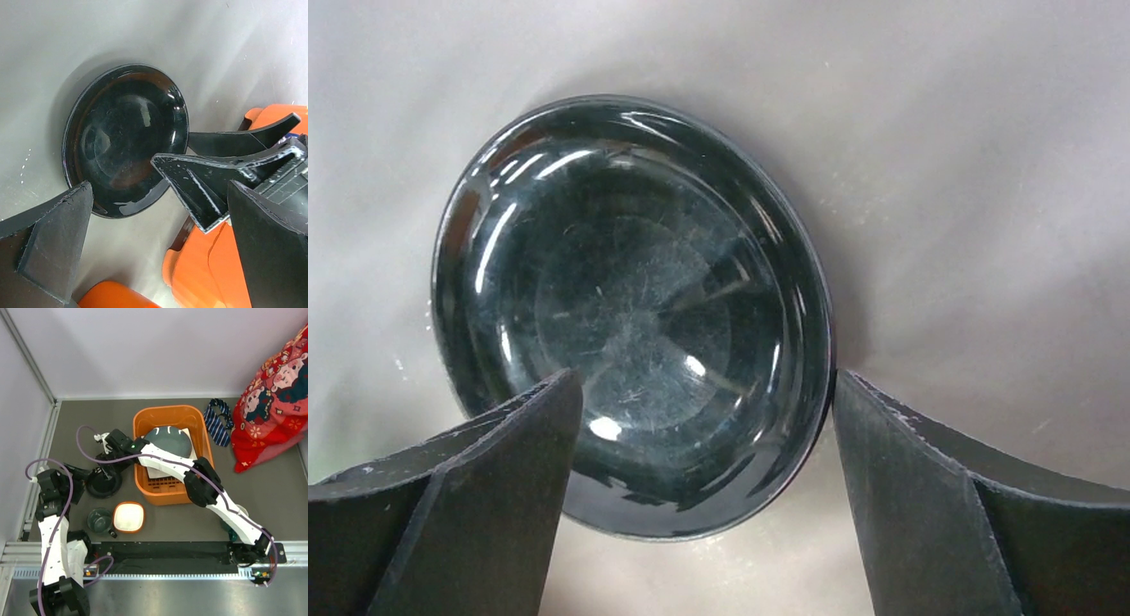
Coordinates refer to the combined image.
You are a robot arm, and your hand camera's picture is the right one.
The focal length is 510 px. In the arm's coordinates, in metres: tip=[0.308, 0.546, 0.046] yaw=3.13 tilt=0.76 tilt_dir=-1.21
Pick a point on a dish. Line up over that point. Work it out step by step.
Dish: at (628, 295)
Where the gripper would land: (724, 364)
Gap right in the image ~ -0.034 m
Gap up in the image ~ 0.022 m
Image right, in the arm's axes = (cos(yaw), sin(yaw)) = (cos(3.13), sin(3.13)) = (-1.000, 0.012)
Image up, in the arm's axes = (-sin(yaw), cos(yaw)) = (-0.012, -1.000)
Move = gap right * image right + gap up * image up = -0.034 * (-1.000, 0.012) + 0.022 * (-0.012, -1.000) = (0.034, -0.022) m
Goal = tip + move = (0.308, 0.546) + (0.034, -0.022) = (0.342, 0.524) m
Length of the move = sqrt(0.034**2 + (-0.022)**2) = 0.040 m
Lined up to begin with (within 0.02 m)? 0.040 >= 0.02, so no
